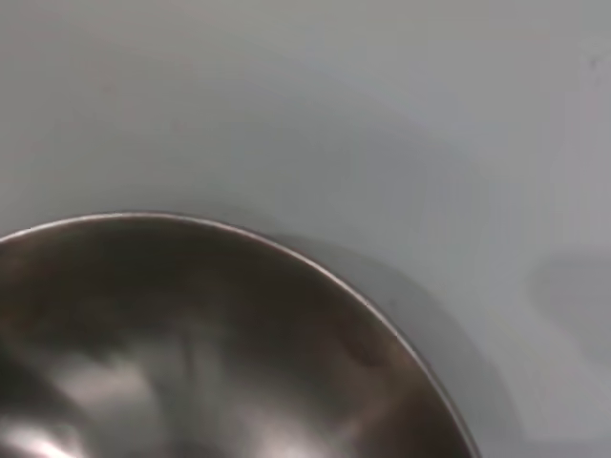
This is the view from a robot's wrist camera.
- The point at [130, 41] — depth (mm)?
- 312 millimeters.
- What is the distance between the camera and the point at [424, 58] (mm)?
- 304 millimeters.
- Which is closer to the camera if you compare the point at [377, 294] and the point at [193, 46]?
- The point at [377, 294].
